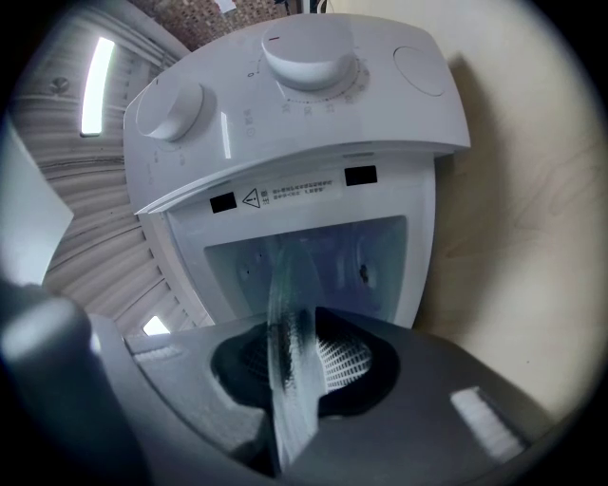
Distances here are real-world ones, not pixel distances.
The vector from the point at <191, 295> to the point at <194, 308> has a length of 17.5 cm.
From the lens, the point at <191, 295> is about 142.9 cm away.
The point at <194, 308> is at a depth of 144.2 cm.
